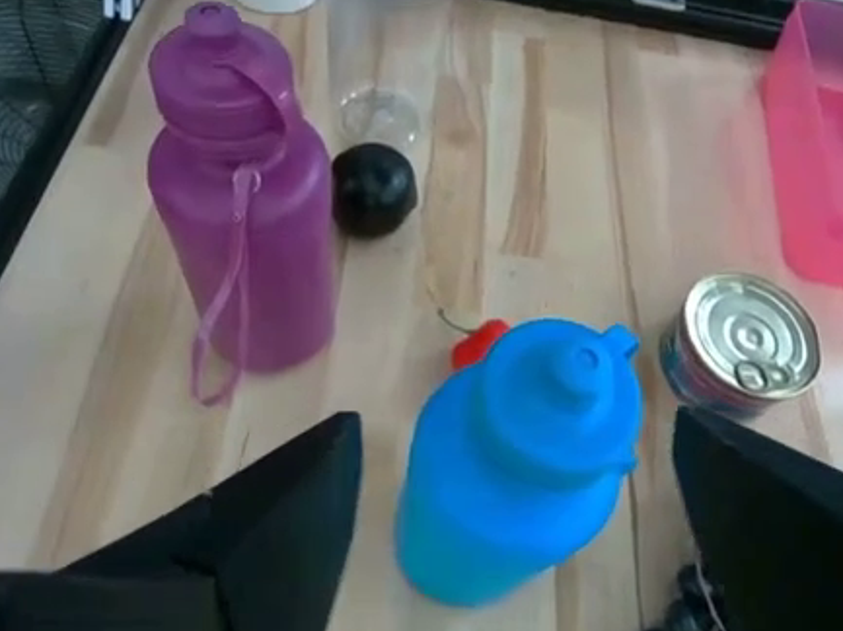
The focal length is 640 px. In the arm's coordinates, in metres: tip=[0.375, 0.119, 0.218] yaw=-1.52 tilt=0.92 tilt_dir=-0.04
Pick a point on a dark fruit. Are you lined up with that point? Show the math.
Dark fruit: pixel (372, 174)
Spot straight below the gripper: (441, 625)
Error right in the picture: about -0.050 m
Error up in the picture: about 0.239 m
Picture right, in the arm's axes = (cos(yaw), sin(yaw)) = (cos(-1.52), sin(-1.52)) = (0.051, -0.999)
Picture up, in the arm's axes = (-sin(yaw), cos(yaw)) = (0.999, 0.051)
Move = error right * picture right + error up * picture up = -0.050 * (0.051, -0.999) + 0.239 * (0.999, 0.051) = (0.236, 0.062) m
Target = tip + move = (0.375, 0.119) + (0.236, 0.062) = (0.611, 0.181) m
Distance to move = sqrt(0.236^2 + 0.062^2) = 0.244 m
Lined up (within 0.02 m)? 0.244 >= 0.02, so no
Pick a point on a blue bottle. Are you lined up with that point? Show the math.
Blue bottle: pixel (528, 421)
Spot straight below the gripper: (441, 625)
Error right in the picture: about 0.010 m
Error up in the picture: about 0.028 m
Picture right, in the arm's axes = (cos(yaw), sin(yaw)) = (cos(-1.52), sin(-1.52)) = (0.051, -0.999)
Picture up, in the arm's axes = (-sin(yaw), cos(yaw)) = (0.999, 0.051)
Move = error right * picture right + error up * picture up = 0.010 * (0.051, -0.999) + 0.028 * (0.999, 0.051) = (0.028, -0.009) m
Target = tip + move = (0.375, 0.119) + (0.028, -0.009) = (0.403, 0.110) m
Distance to move = sqrt(0.028^2 + (-0.009)^2) = 0.029 m
Lined up (within 0.02 m)? 0.029 >= 0.02, so no
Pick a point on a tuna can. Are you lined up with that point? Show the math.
Tuna can: pixel (740, 347)
Spot straight below the gripper: (441, 625)
Error right in the picture: about 0.169 m
Error up in the picture: about 0.146 m
Picture right, in the arm's axes = (cos(yaw), sin(yaw)) = (cos(-1.52), sin(-1.52)) = (0.051, -0.999)
Picture up, in the arm's axes = (-sin(yaw), cos(yaw)) = (0.999, 0.051)
Move = error right * picture right + error up * picture up = 0.169 * (0.051, -0.999) + 0.146 * (0.999, 0.051) = (0.154, -0.161) m
Target = tip + move = (0.375, 0.119) + (0.154, -0.161) = (0.529, -0.042) m
Distance to move = sqrt(0.154^2 + (-0.161)^2) = 0.223 m
Lined up (within 0.02 m)? 0.223 >= 0.02, so no
